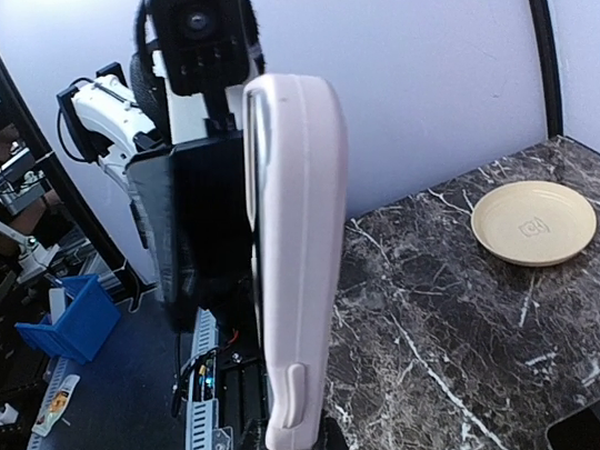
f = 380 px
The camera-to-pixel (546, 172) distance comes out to 610 millimeters.
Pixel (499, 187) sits 630 millimeters from the camera.
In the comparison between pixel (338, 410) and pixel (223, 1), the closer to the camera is pixel (223, 1).
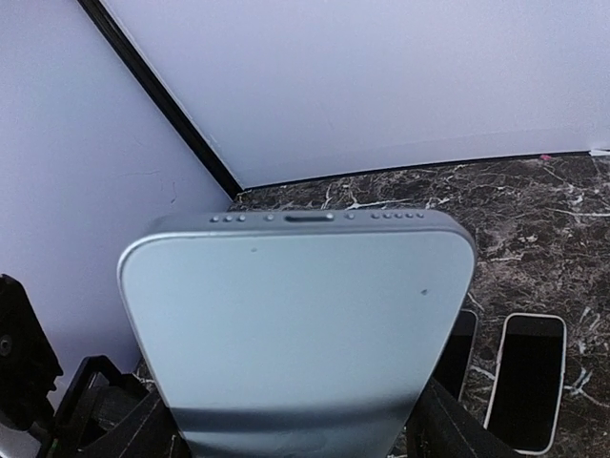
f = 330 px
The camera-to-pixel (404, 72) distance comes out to 470 millimeters.
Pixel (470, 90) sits 441 millimeters from the camera.
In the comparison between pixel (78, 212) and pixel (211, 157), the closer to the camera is pixel (78, 212).
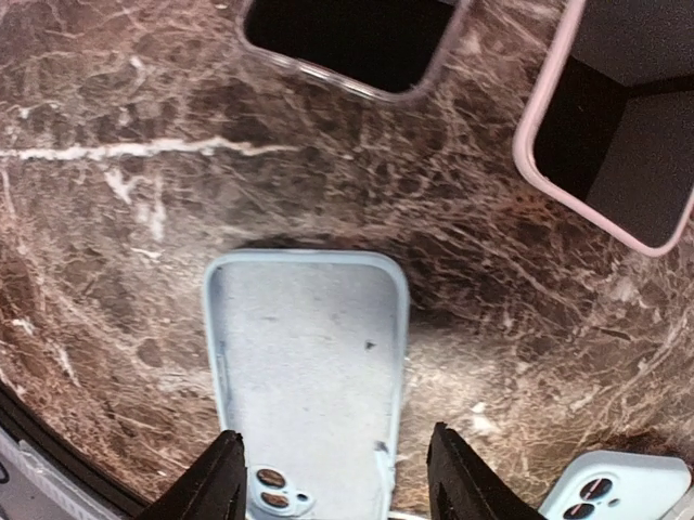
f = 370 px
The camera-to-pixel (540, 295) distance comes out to 123 millimeters.
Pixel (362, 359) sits 141 millimeters from the camera.
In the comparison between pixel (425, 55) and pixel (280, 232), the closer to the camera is pixel (425, 55).
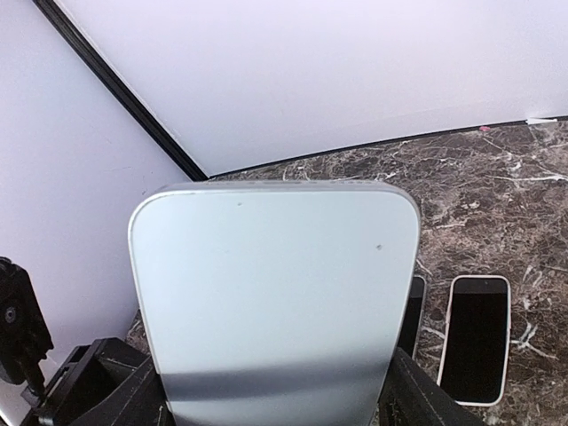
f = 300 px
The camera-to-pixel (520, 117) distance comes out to 419 millimeters.
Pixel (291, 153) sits 705 millimeters from the camera.
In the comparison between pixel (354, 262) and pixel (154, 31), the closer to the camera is pixel (354, 262).
